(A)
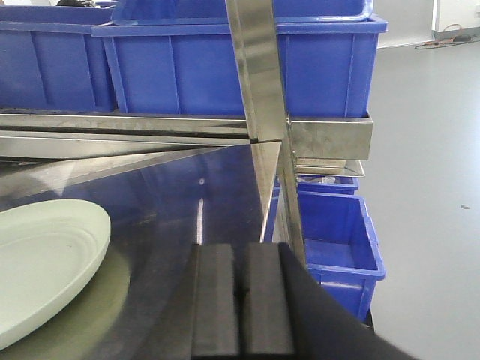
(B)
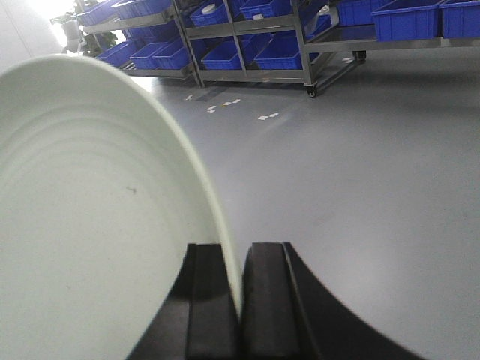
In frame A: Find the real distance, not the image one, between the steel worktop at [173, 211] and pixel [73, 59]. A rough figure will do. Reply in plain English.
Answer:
Approximately 0.43 m.
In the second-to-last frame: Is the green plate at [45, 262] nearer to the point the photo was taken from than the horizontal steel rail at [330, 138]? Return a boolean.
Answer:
True
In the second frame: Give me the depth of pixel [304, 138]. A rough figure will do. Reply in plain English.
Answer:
It's about 2.29 m away.
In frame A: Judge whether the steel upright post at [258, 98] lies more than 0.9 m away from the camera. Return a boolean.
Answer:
False
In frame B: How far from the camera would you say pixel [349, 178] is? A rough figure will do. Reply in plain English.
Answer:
Maybe 1.81 m.
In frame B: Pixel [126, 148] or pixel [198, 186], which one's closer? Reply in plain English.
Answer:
Pixel [198, 186] is the nearer one.
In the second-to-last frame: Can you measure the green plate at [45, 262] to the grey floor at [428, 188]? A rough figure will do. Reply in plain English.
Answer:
approx 1.76 m
